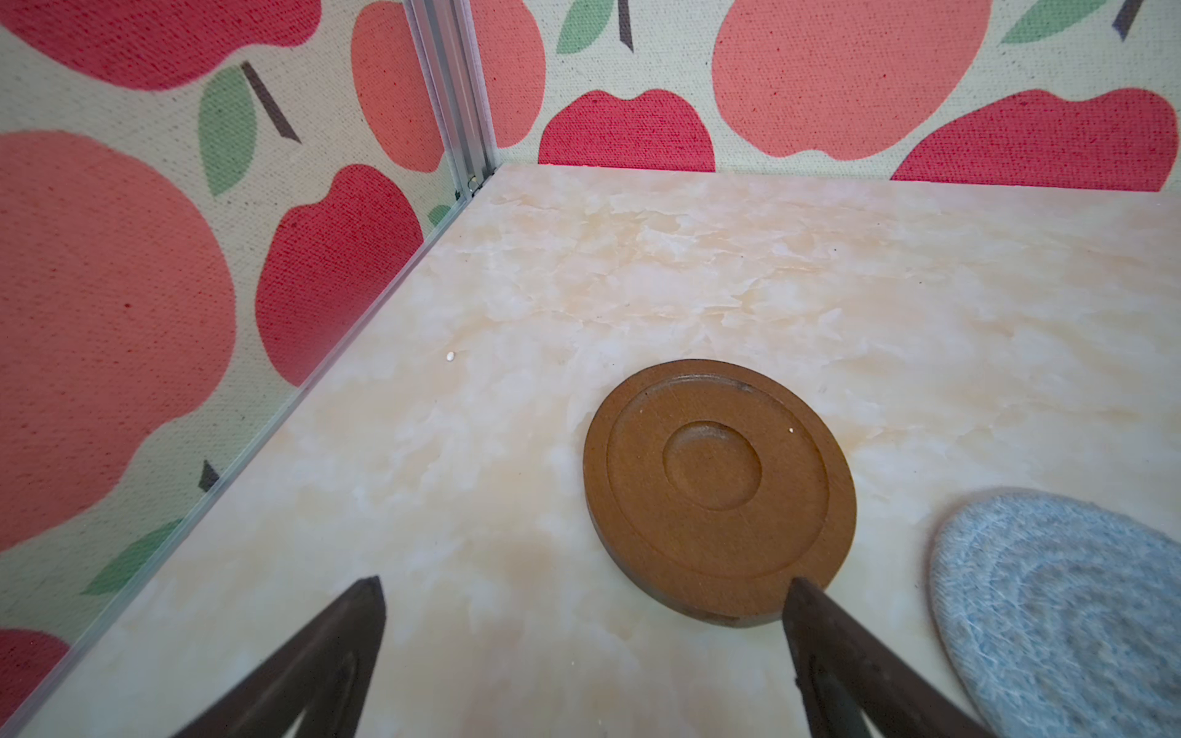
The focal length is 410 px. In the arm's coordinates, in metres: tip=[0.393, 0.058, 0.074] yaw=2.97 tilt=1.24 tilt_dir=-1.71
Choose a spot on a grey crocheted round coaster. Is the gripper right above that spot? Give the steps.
Grey crocheted round coaster: pixel (1054, 613)
Where the gripper would land: (597, 664)
Gap right in the image ~ 0.153 m
Gap up in the image ~ 0.009 m
Image right, in the arm's axes = (cos(yaw), sin(yaw)) = (cos(2.97), sin(2.97)) = (-0.985, 0.171)
Image up, in the arm's axes = (-sin(yaw), cos(yaw)) = (-0.171, -0.985)
Move = gap right * image right + gap up * image up = 0.153 * (-0.985, 0.171) + 0.009 * (-0.171, -0.985) = (-0.152, 0.017) m
Target = tip + move = (0.393, 0.058) + (-0.152, 0.017) = (0.241, 0.075) m
Length of the move = sqrt((-0.152)**2 + 0.017**2) = 0.153 m
Lined up (within 0.02 m)? 0.153 >= 0.02, so no
